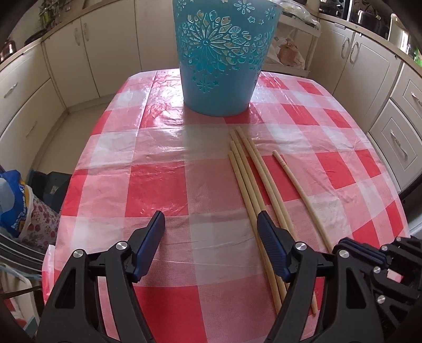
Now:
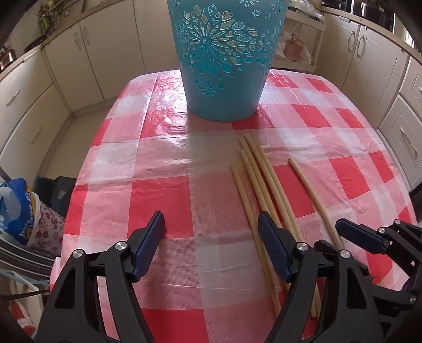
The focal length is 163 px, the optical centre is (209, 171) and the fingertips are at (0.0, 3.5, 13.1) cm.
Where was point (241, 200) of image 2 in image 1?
[234, 183]
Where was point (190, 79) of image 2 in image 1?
[188, 76]
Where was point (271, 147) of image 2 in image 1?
[260, 139]
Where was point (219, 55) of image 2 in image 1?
[216, 55]
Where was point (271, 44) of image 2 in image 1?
[263, 47]
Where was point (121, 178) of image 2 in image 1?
[120, 163]
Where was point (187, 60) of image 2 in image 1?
[187, 59]
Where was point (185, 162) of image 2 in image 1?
[181, 150]
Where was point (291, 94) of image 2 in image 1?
[281, 94]
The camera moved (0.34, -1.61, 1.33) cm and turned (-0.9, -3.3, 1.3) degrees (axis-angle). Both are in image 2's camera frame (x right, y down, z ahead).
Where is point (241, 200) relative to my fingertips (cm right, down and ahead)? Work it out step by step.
Same point in image 1: (234, 183)
Lens distortion: small
Without the rotation = (234, 183) rotated by (0.9, 3.3, -1.3) degrees = (244, 180)
Parallax in y = 180 - 200 = -20 px
Pixels from centre = 180 - 171 = 9 px
Depth = (focal length * move down - pixels from centre * move ahead) / parallax = (163 * (-1.61) - 9 * 1.33) / (-20) = (-262.43 - 11.97) / (-20) = -274.4 / (-20) = 13.7 cm
Right of the camera = (x - centre x) * depth / focal length = (241 - 209) * 13.7 / 163 = 2.7 cm
Down from the camera = (y - centre y) * depth / focal length = (200 - 171) * 13.7 / 163 = 2.4 cm
From the fingertips = (right, down, depth) - fingertips = (2.7, 2.4, 13.7) - (0.0, 3.5, 13.1) = (2.7, -1.1, 0.6) cm
Between the fingers? maybe
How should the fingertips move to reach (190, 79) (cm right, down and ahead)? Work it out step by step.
Same point in image 1: (188, 76)
Lens distortion: too large to triangulate
Depth by eye: about 15.8 cm
Right of the camera: about -2.2 cm
Down from the camera: about -10.1 cm
From the fingertips = (right, down, depth) - fingertips = (-2.2, -10.1, 15.8) - (0.0, 3.5, 13.1) = (-2.2, -13.6, 2.7) cm
Between the fingers? no
